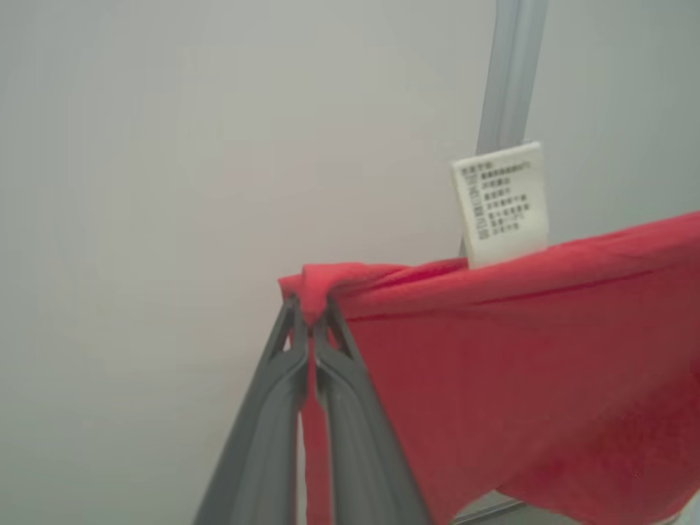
Pixel (78, 304) lies at roughly 0.293 m from the camera.
The camera is separated from pixel (197, 109) by 0.277 m.
How much farther pixel (12, 407) is than pixel (75, 59) from the camera: 0.067 m.
The distance from the camera to pixel (52, 286) is 0.279 m.
The distance between the lens and pixel (15, 286) is 0.267 m.
Pixel (647, 69) has a depth from the camera of 0.470 m.
